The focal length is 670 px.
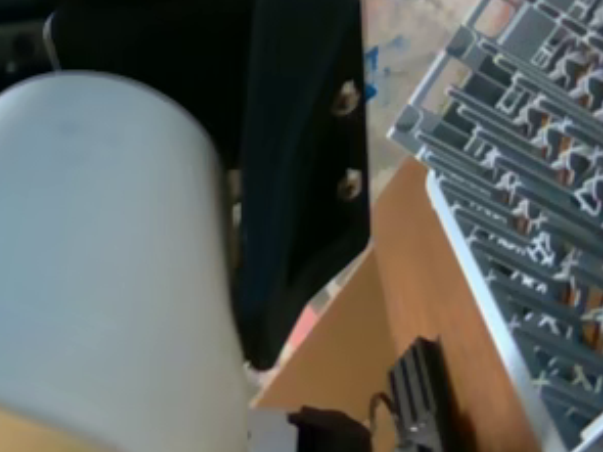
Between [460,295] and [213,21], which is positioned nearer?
[213,21]

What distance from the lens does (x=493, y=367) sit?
1.917 ft

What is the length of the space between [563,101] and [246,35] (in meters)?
0.508

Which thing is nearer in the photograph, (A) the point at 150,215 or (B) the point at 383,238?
(A) the point at 150,215

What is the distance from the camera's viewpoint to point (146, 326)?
0.269 feet

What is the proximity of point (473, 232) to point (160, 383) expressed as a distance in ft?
1.875

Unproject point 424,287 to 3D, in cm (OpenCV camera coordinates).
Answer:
(13.6, 7.0, 75.7)

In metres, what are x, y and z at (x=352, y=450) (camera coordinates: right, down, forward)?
(0.038, 0.168, 0.490)

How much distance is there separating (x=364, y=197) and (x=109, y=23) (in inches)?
2.78

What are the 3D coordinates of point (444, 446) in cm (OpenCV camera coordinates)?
(11.8, 18.4, 55.2)

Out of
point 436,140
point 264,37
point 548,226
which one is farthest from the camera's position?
point 436,140

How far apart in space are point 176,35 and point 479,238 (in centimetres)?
47.6

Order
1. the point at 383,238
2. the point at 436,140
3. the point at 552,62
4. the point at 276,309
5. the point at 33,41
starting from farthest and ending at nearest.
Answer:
the point at 383,238, the point at 436,140, the point at 552,62, the point at 33,41, the point at 276,309

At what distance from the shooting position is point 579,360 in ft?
1.534

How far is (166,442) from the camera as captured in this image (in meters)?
0.073

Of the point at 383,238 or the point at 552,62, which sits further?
the point at 383,238

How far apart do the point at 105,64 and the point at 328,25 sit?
53 millimetres

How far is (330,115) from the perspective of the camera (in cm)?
13.1

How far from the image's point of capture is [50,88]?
0.388 feet

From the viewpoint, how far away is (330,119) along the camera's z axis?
13.1 cm

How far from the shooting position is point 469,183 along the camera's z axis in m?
0.660

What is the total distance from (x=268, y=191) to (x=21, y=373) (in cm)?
6.0

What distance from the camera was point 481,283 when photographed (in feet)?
1.875
